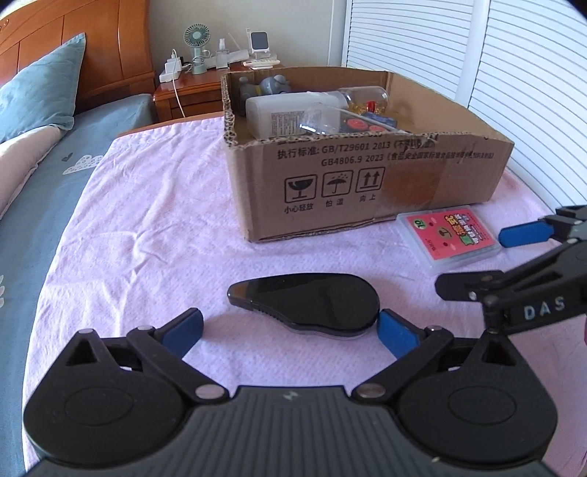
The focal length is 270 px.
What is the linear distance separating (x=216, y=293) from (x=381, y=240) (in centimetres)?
12.4

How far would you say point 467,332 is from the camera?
14.4 centimetres

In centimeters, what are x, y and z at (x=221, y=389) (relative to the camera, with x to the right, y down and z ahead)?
(-1.7, 3.6, 6.1)

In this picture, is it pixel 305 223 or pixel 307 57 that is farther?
pixel 307 57

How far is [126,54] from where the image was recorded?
675mm

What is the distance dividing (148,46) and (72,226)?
2.993ft

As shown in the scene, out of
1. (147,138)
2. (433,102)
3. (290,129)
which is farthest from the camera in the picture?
(147,138)

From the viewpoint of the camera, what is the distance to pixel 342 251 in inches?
7.44

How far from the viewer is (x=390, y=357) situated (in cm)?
13.8

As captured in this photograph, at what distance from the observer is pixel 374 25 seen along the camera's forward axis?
76.9 cm

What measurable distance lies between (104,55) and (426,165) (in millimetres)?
1113

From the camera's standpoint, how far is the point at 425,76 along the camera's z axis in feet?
2.116

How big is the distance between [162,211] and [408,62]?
2.936 feet

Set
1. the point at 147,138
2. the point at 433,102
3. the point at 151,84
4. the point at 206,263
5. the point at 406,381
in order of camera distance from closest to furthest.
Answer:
the point at 406,381
the point at 206,263
the point at 433,102
the point at 147,138
the point at 151,84

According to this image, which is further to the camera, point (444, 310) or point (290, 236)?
point (290, 236)

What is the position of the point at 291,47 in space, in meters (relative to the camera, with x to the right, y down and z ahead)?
(0.009, -0.915, 1.014)

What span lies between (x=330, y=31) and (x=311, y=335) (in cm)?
136.2

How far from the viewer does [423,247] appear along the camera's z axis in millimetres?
182

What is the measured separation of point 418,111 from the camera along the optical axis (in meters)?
0.311

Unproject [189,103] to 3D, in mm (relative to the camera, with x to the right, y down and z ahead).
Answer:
(-318, -453, 740)

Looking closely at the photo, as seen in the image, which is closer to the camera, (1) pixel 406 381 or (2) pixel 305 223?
(1) pixel 406 381

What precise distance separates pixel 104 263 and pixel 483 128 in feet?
1.219

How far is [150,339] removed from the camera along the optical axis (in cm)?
8.4
